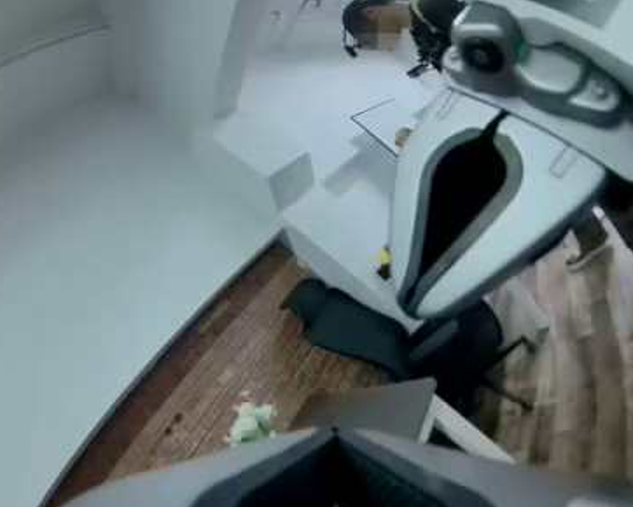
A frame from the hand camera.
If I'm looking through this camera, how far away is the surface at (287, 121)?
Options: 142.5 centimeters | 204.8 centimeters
204.8 centimeters
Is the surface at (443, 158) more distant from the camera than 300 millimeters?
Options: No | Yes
No
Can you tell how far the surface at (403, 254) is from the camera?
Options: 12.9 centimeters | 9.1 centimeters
12.9 centimeters
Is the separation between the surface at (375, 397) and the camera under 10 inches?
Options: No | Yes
No
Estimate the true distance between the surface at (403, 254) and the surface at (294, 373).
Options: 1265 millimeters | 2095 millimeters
1265 millimeters
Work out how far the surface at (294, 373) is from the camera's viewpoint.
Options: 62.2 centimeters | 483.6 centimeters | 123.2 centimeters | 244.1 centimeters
123.2 centimeters
